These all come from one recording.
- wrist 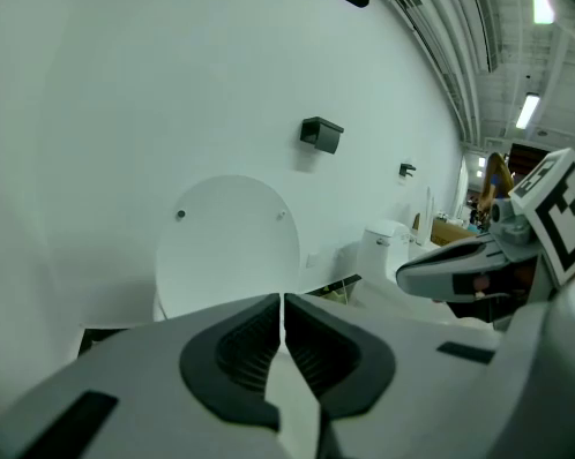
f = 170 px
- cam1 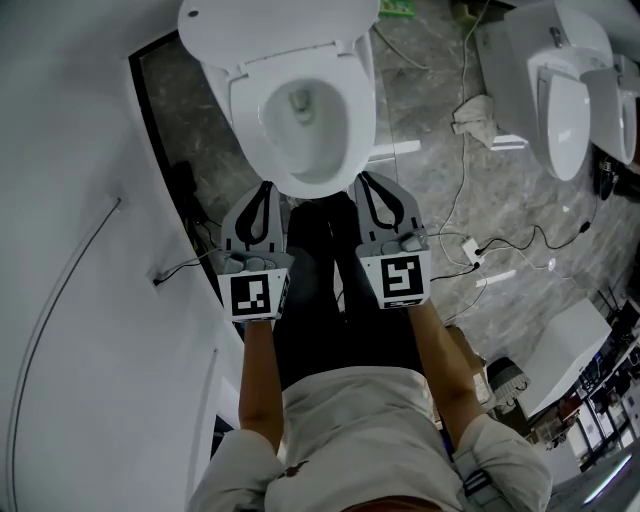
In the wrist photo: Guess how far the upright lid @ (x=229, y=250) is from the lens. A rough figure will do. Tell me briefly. Close to 406 millimeters.
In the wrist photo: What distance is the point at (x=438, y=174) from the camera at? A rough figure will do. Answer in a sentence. That's 2129 millimeters.
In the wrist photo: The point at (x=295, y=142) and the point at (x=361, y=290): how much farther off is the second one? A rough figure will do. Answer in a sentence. The point at (x=361, y=290) sits 398 millimeters further back.
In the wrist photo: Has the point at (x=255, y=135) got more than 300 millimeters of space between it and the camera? Yep.
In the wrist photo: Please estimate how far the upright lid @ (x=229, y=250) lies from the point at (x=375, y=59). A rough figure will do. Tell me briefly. Best guess: 1467 millimeters.
